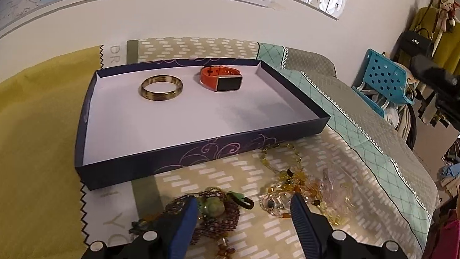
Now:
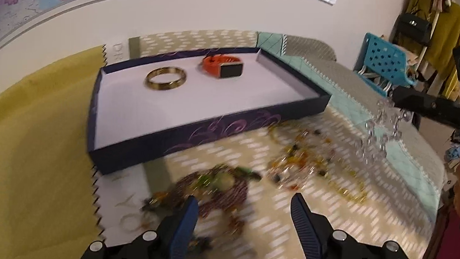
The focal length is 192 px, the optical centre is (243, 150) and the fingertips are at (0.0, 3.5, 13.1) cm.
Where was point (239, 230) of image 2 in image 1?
[228, 258]
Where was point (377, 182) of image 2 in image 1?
[370, 209]
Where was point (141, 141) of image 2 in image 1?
[132, 159]
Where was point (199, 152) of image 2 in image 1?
[191, 172]
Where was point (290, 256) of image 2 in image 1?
out of view
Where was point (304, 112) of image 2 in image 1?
[301, 133]
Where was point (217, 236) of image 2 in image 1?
out of view
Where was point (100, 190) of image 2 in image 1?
[88, 206]
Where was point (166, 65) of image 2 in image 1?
[162, 73]
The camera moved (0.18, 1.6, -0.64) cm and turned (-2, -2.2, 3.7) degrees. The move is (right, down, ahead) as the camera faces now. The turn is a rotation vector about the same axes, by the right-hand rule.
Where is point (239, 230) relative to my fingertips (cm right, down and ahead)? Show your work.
Same point in image 1: (228, 258)
Lens distortion: too large to triangulate
Estimated depth ~ 13.8 cm
Right of the camera ~ -0.3 cm
Down from the camera ~ 6.1 cm
From the fingertips = (right, down, depth) - fingertips = (-0.3, 6.1, 13.8) - (0.0, 3.5, 13.1) = (-0.3, 2.6, 0.7) cm
Between the fingers? no
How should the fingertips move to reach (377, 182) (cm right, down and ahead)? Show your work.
Same point in image 1: (370, 209)
Lens distortion: too large to triangulate
Estimated depth ~ 19.7 cm
Right of the camera ~ 16.9 cm
Down from the camera ~ 4.0 cm
From the fingertips = (right, down, depth) - fingertips = (16.9, 4.0, 19.7) - (0.0, 3.5, 13.1) = (16.9, 0.5, 6.6) cm
Between the fingers? no
